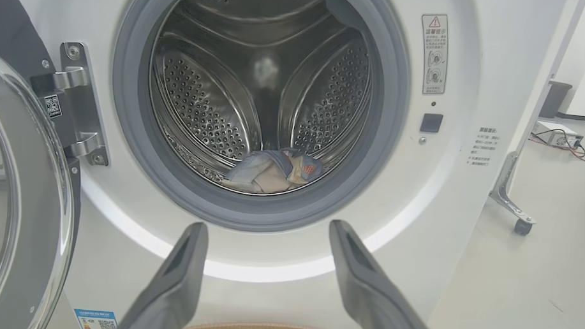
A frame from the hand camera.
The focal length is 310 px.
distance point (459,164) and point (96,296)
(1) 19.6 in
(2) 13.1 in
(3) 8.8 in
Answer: (1)
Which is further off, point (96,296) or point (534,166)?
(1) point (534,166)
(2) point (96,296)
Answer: (1)
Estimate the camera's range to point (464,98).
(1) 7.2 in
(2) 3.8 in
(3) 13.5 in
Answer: (3)
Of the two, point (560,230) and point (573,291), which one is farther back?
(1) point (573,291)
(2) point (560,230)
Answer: (2)
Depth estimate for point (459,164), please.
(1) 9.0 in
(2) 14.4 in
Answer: (2)
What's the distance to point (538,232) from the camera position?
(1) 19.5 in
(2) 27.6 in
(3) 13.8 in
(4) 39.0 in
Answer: (4)
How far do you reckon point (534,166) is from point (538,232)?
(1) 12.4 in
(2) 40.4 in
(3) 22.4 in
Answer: (3)
